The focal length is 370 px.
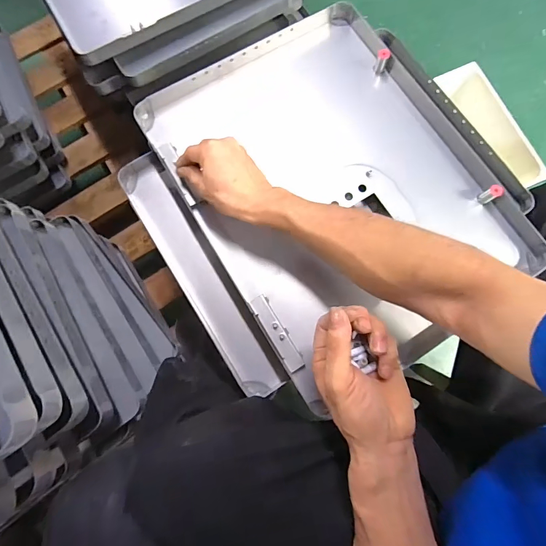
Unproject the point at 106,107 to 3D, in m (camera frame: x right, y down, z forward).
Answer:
(-0.379, -0.382, 0.834)

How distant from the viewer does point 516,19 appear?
3.112 ft

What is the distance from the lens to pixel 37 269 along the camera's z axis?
52.0cm

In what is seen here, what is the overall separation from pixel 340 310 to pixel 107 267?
52.2cm

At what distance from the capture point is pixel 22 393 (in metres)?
0.324

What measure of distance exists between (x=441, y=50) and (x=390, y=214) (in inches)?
38.72

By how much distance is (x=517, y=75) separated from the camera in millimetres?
960

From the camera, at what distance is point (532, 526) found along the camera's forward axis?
294 millimetres

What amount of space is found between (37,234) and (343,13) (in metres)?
0.571

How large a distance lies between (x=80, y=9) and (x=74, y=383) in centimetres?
66.3

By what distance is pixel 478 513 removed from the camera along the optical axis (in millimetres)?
342

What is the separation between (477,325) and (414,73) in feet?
1.359

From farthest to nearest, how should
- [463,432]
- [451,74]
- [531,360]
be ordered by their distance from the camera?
[451,74] > [463,432] > [531,360]

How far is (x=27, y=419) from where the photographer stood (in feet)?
1.046

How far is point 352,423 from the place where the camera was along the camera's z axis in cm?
29.2

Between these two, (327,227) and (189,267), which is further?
(189,267)

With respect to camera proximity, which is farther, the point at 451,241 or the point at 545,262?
the point at 545,262

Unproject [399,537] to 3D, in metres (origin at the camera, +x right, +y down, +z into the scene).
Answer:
(0.101, 0.205, 0.305)

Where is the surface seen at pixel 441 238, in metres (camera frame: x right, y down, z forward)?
(0.150, -0.032, 0.320)

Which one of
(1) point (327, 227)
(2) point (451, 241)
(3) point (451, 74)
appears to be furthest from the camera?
(3) point (451, 74)

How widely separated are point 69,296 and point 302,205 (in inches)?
15.00

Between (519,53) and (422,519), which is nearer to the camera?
(422,519)

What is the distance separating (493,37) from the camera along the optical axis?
99.1 cm
